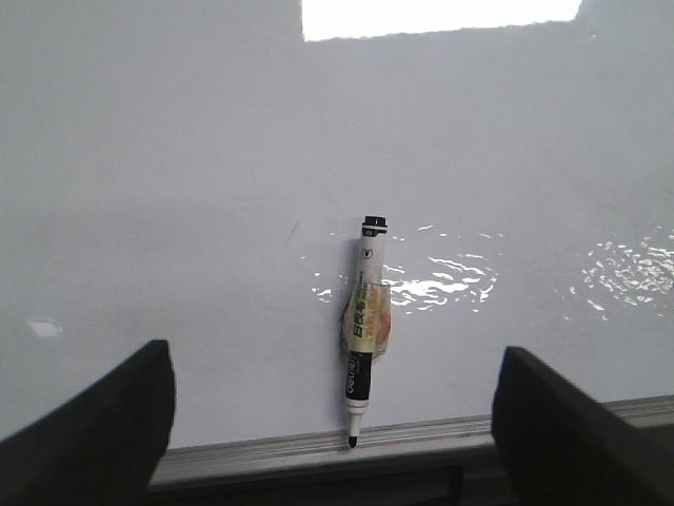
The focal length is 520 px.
Input: Between point (100,76) and point (65,429), which is at greater depth?
Output: Point (100,76).
Input: Quick one: depth of point (191,447)?
Output: ~31.0 centimeters.
Input: distance from camera to point (193,75)?
Output: ~32.2 centimeters.
